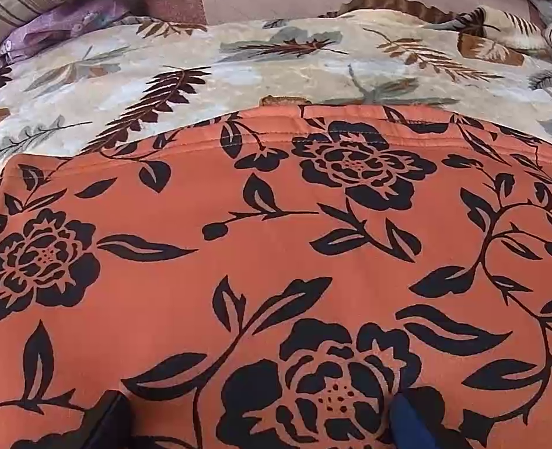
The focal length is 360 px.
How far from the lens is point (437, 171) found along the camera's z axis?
0.18 m

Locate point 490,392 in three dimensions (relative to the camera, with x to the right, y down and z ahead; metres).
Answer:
(0.071, 0.050, 0.091)

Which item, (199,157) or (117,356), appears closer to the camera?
(117,356)

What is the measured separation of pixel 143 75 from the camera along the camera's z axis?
353 millimetres

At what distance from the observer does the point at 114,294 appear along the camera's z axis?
12.9 cm

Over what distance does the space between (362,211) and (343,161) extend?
0.04m

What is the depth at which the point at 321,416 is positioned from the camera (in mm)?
92

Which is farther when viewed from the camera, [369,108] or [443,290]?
[369,108]

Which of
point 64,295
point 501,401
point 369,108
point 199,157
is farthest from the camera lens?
point 369,108

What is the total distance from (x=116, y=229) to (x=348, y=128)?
0.466 feet

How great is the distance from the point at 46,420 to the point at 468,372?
0.478ft

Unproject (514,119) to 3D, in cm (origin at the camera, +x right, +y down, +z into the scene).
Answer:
(23.9, -12.0, 29.6)

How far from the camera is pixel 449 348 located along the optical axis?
4.17 inches

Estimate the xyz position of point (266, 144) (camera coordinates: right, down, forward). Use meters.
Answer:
(-0.005, -0.046, 0.203)

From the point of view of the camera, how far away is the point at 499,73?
0.38 m

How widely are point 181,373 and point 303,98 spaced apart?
0.823 ft

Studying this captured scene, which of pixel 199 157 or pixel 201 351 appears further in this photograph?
pixel 199 157

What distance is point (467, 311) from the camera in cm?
11.7

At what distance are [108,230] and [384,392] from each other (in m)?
0.14

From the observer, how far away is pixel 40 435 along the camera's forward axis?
8.6 cm

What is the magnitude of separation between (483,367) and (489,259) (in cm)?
5.6

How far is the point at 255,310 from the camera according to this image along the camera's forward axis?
4.77 inches

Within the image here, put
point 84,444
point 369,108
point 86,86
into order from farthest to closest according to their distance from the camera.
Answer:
1. point 86,86
2. point 369,108
3. point 84,444
